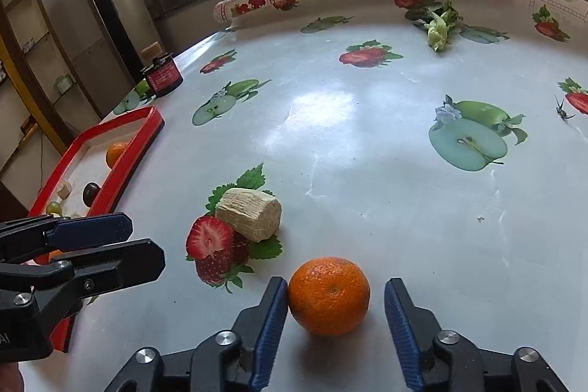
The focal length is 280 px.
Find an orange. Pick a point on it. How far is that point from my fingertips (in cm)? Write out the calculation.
Where the fingertips would meet: at (337, 289), depth ~ 12.9 cm
Orange: at (329, 296), depth ~ 10.9 cm
Forward = object depth - fingertip depth = 10.9 - 12.9 = -2.0 cm
Right of the fingertips ~ -0.3 cm
Down from the fingertips ~ -0.3 cm
Distance = sqrt(forward**2 + right**2 + down**2) = sqrt((-2.0)**2 + (-0.3)**2 + (-0.3)**2) = 2.0 cm
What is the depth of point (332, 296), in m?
0.109
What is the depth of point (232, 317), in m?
0.139
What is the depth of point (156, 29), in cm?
135.1
